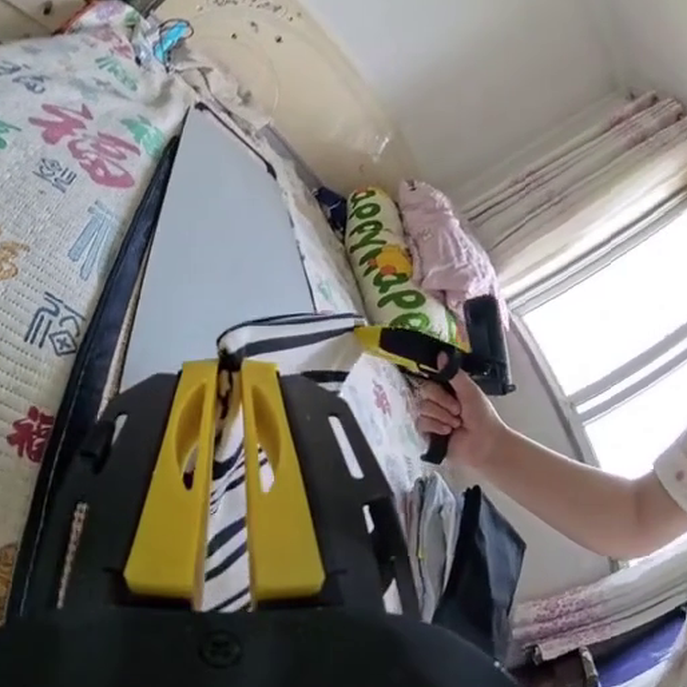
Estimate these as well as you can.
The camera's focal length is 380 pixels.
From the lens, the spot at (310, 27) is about 1.28 meters away.
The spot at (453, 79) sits 1.62 meters from the camera.
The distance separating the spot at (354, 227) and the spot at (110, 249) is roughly 1.30 meters.
